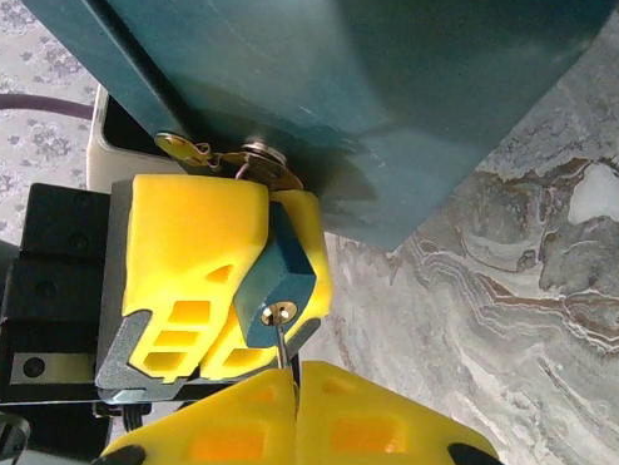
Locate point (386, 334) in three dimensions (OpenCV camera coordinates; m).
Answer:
(0.041, 0.054, 0.266)

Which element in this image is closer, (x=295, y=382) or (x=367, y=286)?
(x=295, y=382)

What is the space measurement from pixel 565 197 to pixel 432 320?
0.089 m

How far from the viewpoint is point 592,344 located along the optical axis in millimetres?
141

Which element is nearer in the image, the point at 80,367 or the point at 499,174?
the point at 80,367

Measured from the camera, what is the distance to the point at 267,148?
0.105 meters

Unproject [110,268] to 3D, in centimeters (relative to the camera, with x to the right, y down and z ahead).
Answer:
(-5.3, 1.0, 12.9)

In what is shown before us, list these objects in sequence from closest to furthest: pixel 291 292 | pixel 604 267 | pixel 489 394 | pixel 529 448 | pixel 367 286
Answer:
1. pixel 291 292
2. pixel 604 267
3. pixel 529 448
4. pixel 489 394
5. pixel 367 286

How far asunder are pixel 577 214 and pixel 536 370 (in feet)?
0.167

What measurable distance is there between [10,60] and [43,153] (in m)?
0.133

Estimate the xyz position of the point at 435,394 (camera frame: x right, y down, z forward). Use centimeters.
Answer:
(5.4, 6.9, 21.6)

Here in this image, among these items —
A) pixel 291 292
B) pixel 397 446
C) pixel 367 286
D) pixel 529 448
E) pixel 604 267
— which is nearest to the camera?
pixel 397 446

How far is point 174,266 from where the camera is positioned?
0.104m

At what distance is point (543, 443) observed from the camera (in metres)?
0.155

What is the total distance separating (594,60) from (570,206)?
44 mm

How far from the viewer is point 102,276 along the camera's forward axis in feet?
0.520

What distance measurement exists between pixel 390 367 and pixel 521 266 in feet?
0.359

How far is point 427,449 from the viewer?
0.064m

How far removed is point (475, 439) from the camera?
67mm

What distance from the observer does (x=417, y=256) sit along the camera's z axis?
9.47 inches

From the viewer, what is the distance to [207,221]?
0.346 ft

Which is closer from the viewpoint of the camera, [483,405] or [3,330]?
[3,330]

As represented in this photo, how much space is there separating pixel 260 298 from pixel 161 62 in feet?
0.168
